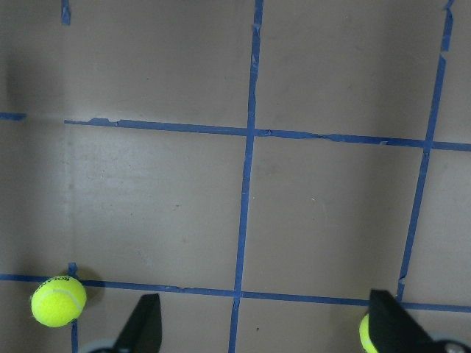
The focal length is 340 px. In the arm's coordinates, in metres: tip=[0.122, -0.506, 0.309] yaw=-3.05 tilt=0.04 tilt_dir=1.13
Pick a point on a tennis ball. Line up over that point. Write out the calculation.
Tennis ball: at (57, 301)
Going straight down, the gripper lands at: (250, 185)
Offset right in the picture ≈ -0.258 m
Offset up in the picture ≈ -0.143 m
Picture right, in the arm's axes = (cos(yaw), sin(yaw)) = (cos(-3.05), sin(-3.05)) = (-0.996, -0.091)
Picture up, in the arm's axes = (-sin(yaw), cos(yaw)) = (0.091, -0.996)
Move = offset right × picture right + offset up × picture up = -0.258 × (-0.996, -0.091) + (-0.143) × (0.091, -0.996) = (0.244, 0.166) m
Goal = tip + move = (0.122, -0.506) + (0.244, 0.166) = (0.366, -0.340) m
Length of the move = √(0.244² + 0.166²) = 0.295 m
Lined up to begin with (within 0.02 m)? 0.295 ≥ 0.02, so no
